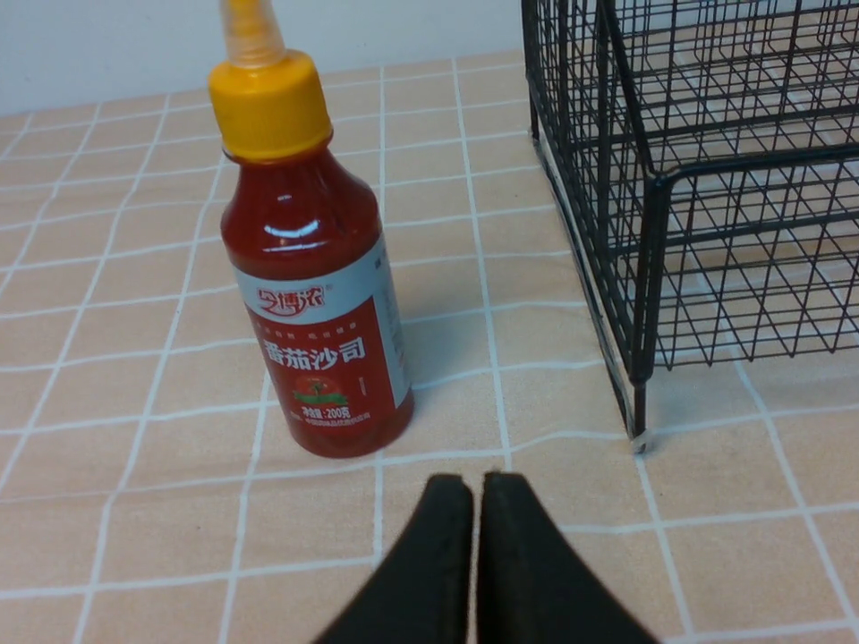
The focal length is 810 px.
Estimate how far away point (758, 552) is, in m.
0.261
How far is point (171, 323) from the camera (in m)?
0.377
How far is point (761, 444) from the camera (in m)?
0.293
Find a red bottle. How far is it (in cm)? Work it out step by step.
Position in the image: (301, 233)
Opposite edges: (227, 250), (376, 201)
Apparent size = √((376 − 227)² + (250 − 201)²) = 157 px
Actual size ≈ 4.9 cm
Depth = focal length × actual size / apparent size = 810 × 4.9 / 157 = 25.3 cm
